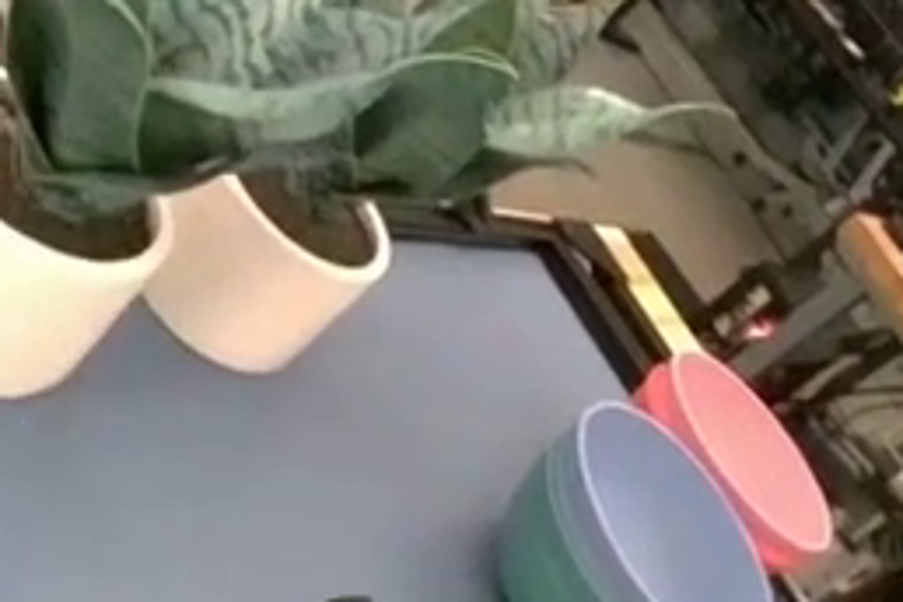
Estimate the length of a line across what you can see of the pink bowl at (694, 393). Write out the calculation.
True size ≈ 15.0 cm
Edge pixels: (669, 362), (818, 552)
Size in pixels = √((818 − 669)² + (552 − 362)²) = 241 px
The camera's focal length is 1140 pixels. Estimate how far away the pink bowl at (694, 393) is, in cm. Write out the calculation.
Depth = focal length × true size / size in pixels = 1140 × 15.0 / 241 = 71.0 cm
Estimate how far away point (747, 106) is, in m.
4.328
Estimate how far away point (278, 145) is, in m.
0.354
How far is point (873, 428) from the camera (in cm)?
282.6
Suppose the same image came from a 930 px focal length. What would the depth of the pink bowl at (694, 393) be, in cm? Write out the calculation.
Depth = focal length × true size / size in pixels = 930 × 15.0 / 241 = 57.9 cm
